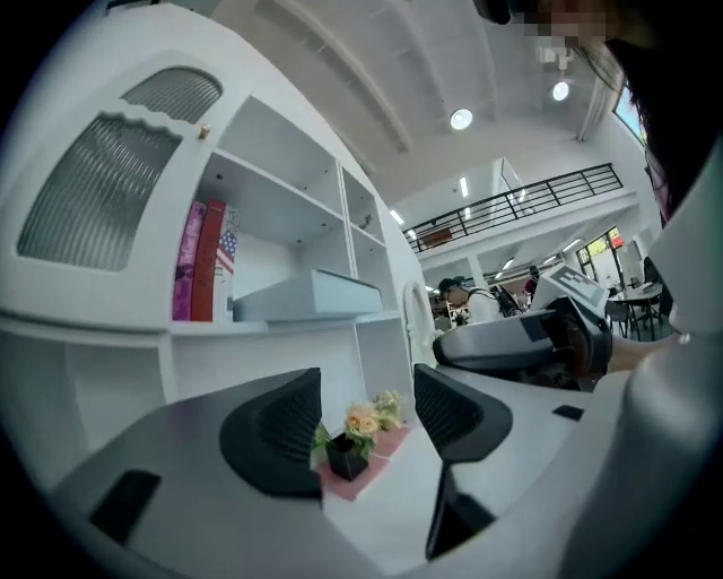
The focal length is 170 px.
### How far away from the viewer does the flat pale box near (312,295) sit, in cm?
21.2 centimeters

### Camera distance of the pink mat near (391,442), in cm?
51.9 centimeters

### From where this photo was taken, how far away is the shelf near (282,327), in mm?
274 millimeters

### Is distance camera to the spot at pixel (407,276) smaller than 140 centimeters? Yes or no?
No

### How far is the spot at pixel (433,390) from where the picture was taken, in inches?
2.8 inches

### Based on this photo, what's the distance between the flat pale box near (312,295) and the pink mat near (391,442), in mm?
689 millimeters

